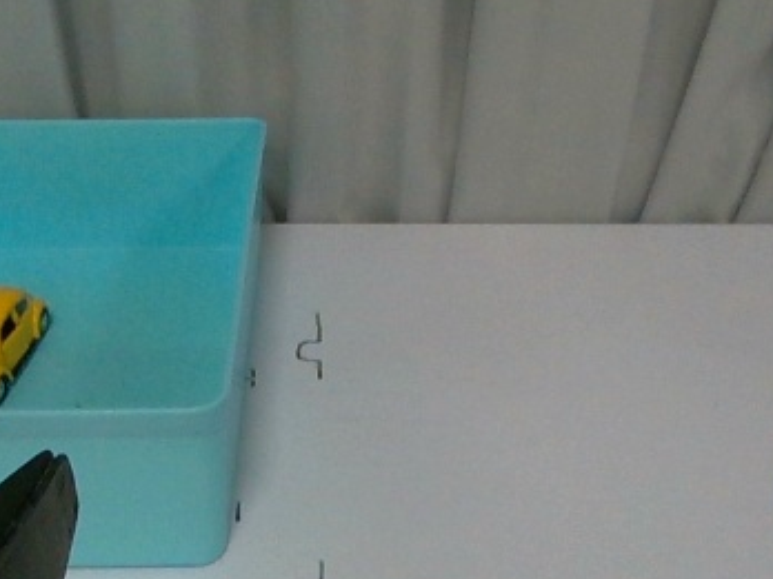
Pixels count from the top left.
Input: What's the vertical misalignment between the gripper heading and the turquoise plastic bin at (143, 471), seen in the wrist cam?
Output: down: 0.188 m
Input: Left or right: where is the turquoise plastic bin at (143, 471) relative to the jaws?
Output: left
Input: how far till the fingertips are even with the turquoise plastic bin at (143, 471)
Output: 0.202 m
